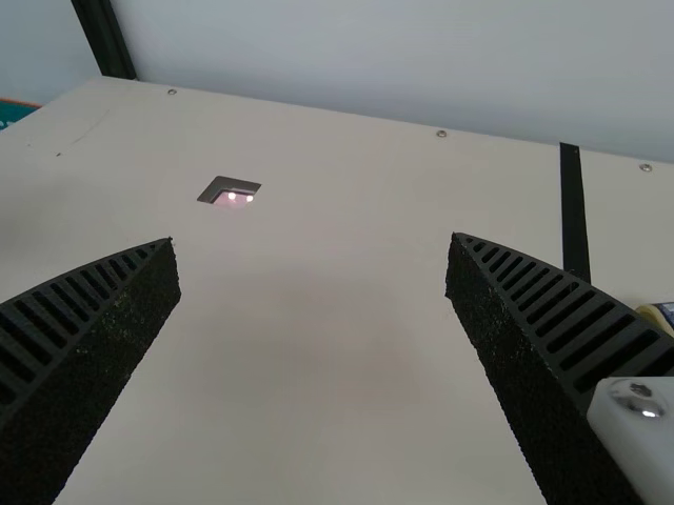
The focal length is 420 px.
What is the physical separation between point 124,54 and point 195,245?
0.480 meters

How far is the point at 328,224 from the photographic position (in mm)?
458

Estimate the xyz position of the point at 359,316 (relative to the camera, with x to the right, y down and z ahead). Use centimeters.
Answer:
(2.0, 5.8, 37.7)

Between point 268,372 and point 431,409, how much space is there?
133 mm

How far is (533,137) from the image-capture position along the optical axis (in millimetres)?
600

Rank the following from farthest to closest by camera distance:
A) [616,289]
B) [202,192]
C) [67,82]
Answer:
[67,82], [202,192], [616,289]

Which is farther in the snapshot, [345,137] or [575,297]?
[345,137]

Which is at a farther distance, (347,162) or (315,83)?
(315,83)

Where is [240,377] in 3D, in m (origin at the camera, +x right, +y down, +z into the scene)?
(-0.079, 0.102, 0.338)

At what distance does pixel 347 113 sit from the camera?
2.183 ft

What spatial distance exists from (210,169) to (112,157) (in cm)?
14.1

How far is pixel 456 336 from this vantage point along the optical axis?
14.23 inches

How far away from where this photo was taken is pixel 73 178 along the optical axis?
1.702 feet

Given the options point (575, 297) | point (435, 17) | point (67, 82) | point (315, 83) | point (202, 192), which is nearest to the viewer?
point (575, 297)

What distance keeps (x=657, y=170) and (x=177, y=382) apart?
60.2 cm

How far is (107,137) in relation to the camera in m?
0.583

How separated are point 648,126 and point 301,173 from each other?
464 mm

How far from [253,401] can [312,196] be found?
251 mm

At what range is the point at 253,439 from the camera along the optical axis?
305 mm

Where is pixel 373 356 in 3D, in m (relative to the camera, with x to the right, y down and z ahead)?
(0.030, 0.088, 0.349)

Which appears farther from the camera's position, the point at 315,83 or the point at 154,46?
the point at 154,46

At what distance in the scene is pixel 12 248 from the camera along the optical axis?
1.434 feet

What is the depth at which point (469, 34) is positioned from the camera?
53.7cm
